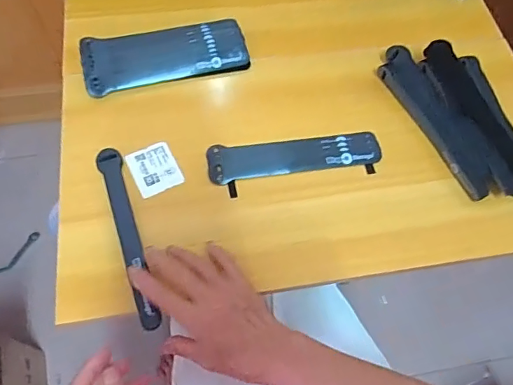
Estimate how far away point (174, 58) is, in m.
0.578
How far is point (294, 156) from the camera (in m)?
0.537
